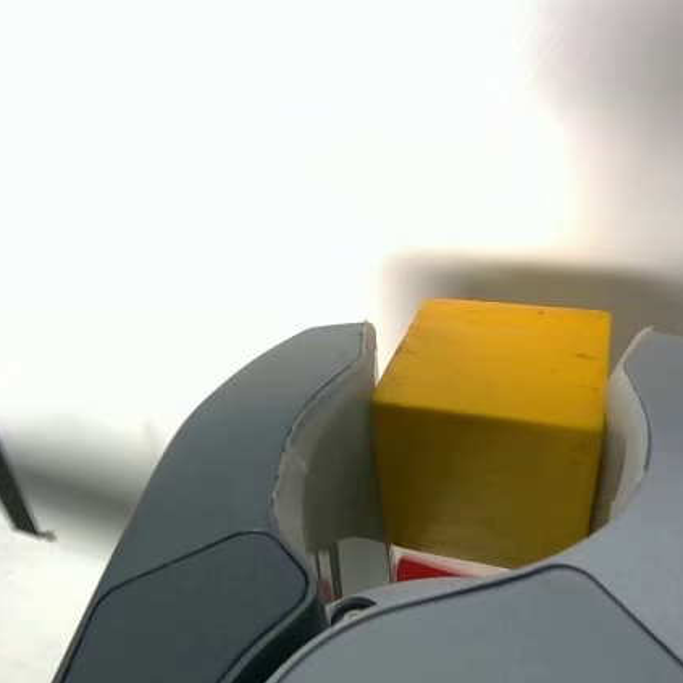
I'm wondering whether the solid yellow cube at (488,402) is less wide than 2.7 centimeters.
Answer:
No
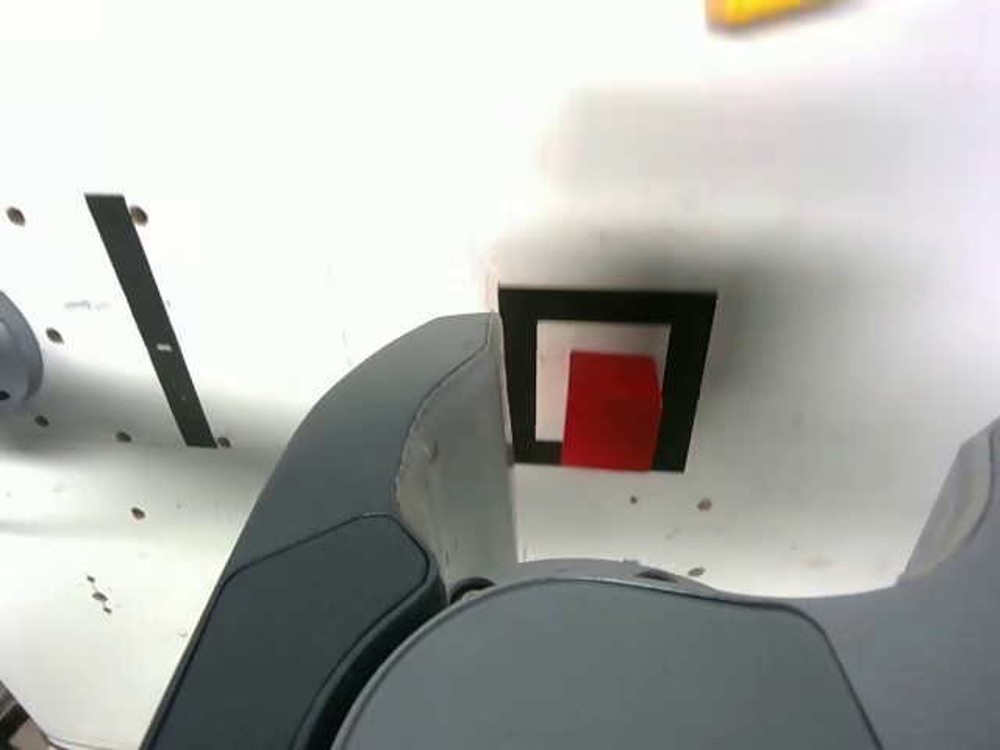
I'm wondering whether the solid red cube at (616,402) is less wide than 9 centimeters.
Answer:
Yes
